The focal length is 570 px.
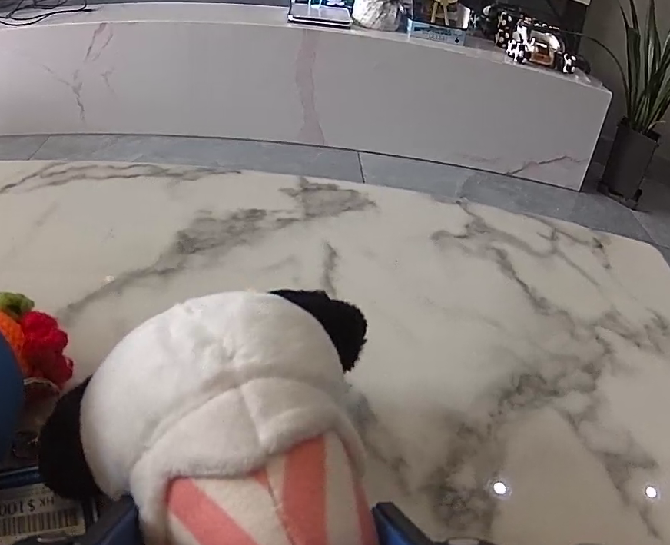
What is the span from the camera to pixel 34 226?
0.994 feet

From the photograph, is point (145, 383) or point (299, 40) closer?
point (145, 383)

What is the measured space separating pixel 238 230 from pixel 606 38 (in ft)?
5.237

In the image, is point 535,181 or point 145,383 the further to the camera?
point 535,181

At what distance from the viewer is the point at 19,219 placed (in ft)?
1.004

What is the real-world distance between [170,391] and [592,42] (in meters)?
1.726

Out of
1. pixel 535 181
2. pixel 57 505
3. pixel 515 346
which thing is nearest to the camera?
pixel 57 505

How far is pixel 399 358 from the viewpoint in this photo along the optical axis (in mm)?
255

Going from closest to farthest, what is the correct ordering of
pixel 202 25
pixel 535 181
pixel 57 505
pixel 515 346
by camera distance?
1. pixel 57 505
2. pixel 515 346
3. pixel 202 25
4. pixel 535 181

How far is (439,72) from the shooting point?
4.235 ft

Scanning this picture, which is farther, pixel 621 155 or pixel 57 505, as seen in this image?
pixel 621 155

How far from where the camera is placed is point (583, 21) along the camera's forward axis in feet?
4.741

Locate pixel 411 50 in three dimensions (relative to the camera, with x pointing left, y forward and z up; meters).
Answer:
(-0.184, 1.257, 0.516)

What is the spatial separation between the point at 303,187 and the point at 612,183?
4.568 feet

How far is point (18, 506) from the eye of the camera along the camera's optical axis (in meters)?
0.160

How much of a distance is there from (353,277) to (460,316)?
0.193ft

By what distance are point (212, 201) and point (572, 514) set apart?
25.9 centimetres

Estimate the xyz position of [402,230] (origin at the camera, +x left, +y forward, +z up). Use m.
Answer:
(-0.040, 0.346, 0.026)

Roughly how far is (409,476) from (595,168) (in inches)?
61.62

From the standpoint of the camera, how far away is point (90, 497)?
0.548 ft

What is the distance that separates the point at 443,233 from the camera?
0.350m

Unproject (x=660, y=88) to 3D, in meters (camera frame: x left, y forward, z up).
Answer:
(-0.892, 1.341, 0.537)

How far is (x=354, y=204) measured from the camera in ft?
1.184
